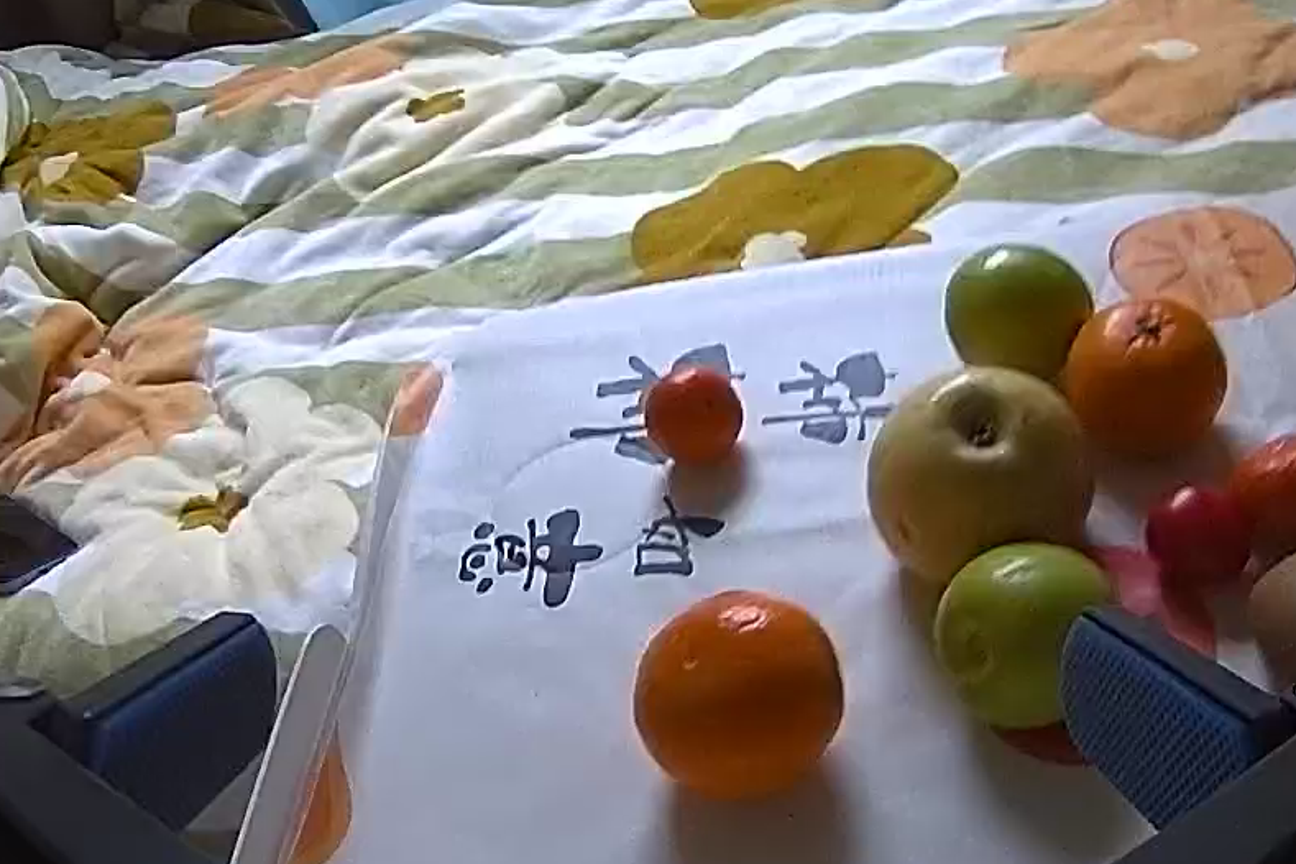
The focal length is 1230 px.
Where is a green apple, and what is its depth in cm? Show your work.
Position in the image: (1017, 634)
Endpoints: (973, 716), (1051, 544)
Span in pixels = √((1051 − 973)² + (716 − 544)²) = 189 px
Physical span ≈ 5.4 cm
Depth = focal length × physical span ÷ span in pixels = 1230 × 5.4 ÷ 189 = 35.1 cm
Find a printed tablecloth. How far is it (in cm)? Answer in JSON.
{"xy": [526, 779], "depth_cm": 37.2}
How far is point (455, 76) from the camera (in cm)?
127.2
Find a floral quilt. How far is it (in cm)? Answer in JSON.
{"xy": [850, 58], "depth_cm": 111.1}
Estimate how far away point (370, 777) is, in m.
0.38
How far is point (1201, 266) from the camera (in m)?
0.49
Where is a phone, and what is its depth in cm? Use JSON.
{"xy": [7, 541], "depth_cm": 85.6}
